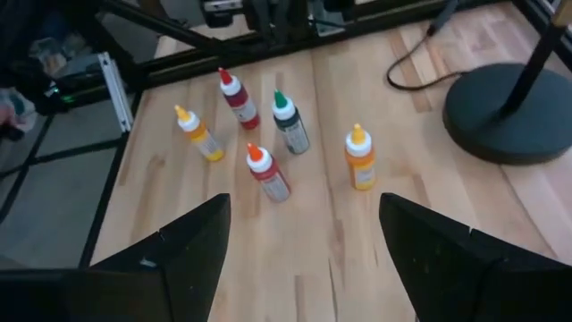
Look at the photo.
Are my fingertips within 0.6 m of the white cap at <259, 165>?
Yes
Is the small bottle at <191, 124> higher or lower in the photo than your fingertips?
Higher
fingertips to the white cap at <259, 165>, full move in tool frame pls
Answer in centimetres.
4.0 cm left / 7.1 cm down / 21.9 cm forward
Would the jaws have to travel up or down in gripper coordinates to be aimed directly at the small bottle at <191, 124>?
Down
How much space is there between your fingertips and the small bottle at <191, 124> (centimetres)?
About 33.8 cm
